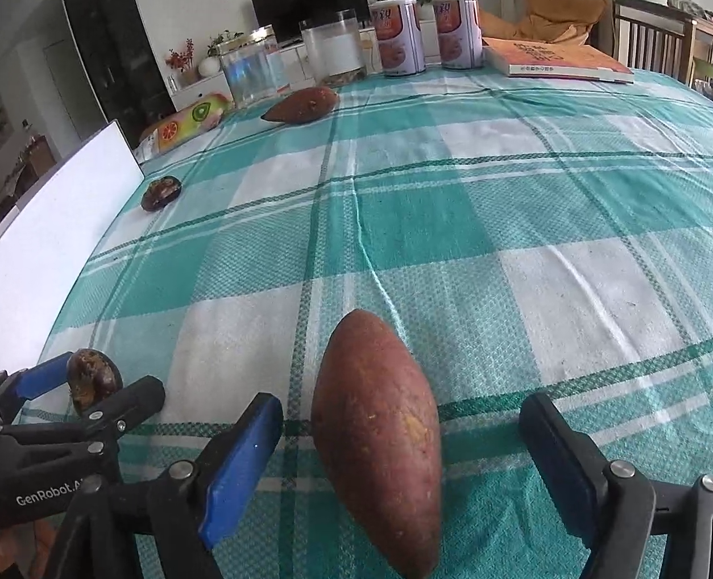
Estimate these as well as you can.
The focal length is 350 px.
How far off is the spot at (181, 363) from the spot at (459, 403) (inches)?
5.5
How far off is the spot at (581, 173) from the spot at (287, 511) (inches)?
10.2
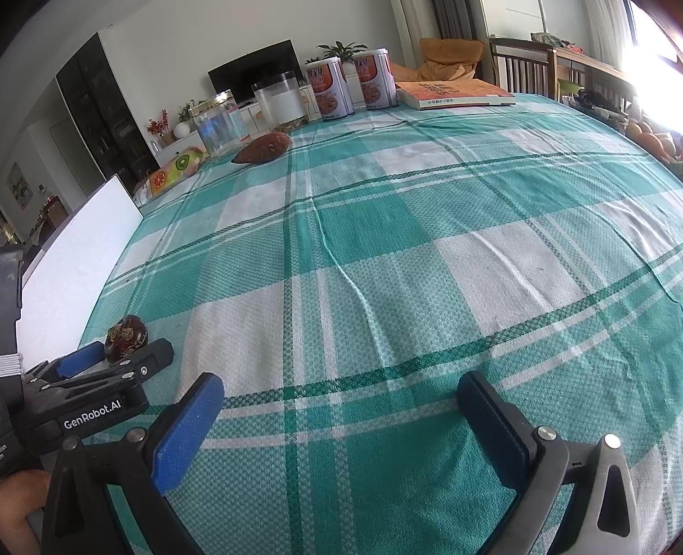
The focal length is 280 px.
How far off is the spot at (418, 89) from the spot at (340, 400) (inches)?
20.9
How far off is the spot at (476, 289) from the spot at (479, 266) (inches)?
0.7
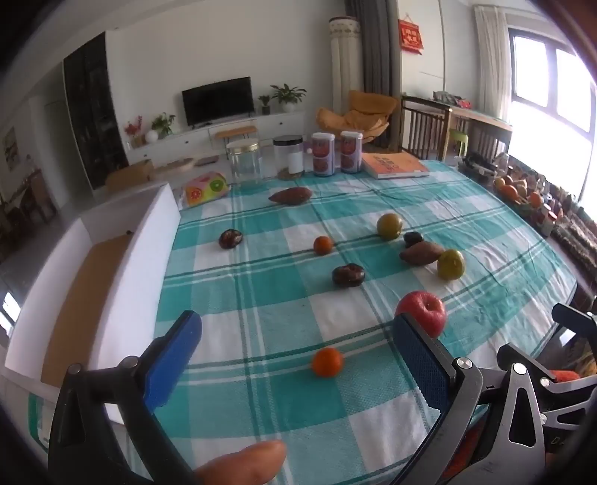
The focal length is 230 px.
How far off is the spot at (357, 230) from the spot at (287, 434) (inches)?
14.5
How far off is the spot at (204, 315) from the spot at (185, 202) (inches)?
14.1
